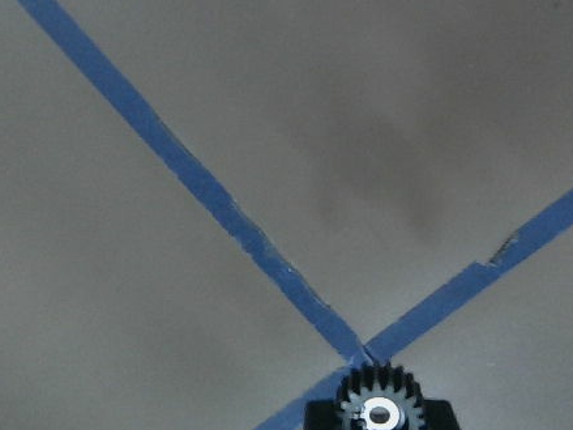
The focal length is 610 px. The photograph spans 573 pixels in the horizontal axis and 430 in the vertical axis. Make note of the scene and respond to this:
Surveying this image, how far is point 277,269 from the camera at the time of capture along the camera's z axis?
21.4 centimetres

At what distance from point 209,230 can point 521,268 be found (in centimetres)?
10.8

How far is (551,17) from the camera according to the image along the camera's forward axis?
0.179 m

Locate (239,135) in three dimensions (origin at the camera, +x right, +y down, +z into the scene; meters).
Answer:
(-0.016, -0.027, 0.205)

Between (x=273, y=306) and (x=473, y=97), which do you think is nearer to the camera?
(x=473, y=97)

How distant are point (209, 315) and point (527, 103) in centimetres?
13.1

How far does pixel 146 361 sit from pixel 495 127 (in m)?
0.151

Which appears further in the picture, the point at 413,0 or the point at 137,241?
the point at 137,241

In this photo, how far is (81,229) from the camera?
0.224 meters

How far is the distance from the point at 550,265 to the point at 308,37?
0.109 metres

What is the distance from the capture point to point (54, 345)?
0.238m

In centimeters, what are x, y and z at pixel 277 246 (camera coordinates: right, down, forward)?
(-0.3, 1.1, 21.2)

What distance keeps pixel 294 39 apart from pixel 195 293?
95mm

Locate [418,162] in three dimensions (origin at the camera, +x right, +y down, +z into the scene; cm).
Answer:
(4.3, -1.7, 19.7)

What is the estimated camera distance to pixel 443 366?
213 mm

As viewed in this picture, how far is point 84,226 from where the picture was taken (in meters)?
0.223

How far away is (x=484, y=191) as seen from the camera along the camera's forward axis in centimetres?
19.5

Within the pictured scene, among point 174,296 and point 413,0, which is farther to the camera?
point 174,296

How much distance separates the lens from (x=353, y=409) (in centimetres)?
14.9

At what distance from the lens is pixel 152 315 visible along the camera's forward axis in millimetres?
228

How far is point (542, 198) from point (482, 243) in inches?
0.96
